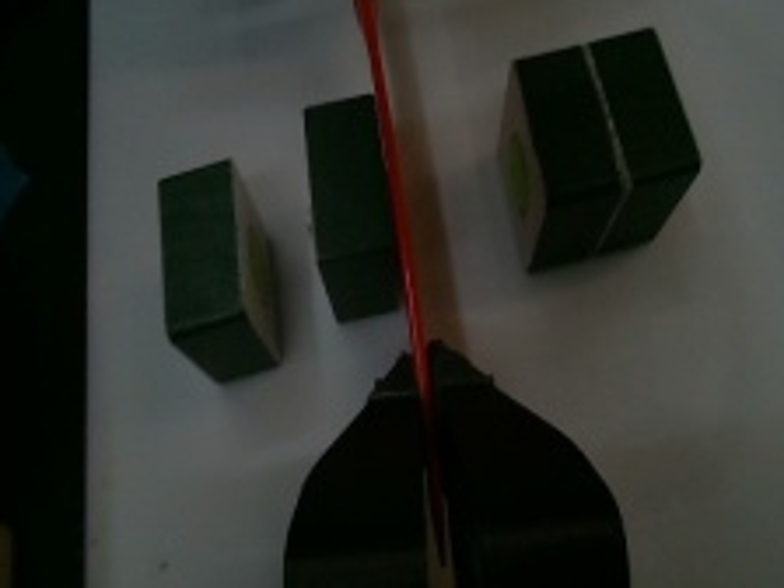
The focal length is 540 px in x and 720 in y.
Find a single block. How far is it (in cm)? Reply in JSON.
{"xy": [348, 208], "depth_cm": 14.2}
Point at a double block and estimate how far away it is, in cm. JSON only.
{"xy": [596, 148], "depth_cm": 14.3}
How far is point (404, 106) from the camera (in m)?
0.195
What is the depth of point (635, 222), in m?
0.159
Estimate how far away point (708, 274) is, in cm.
17.4
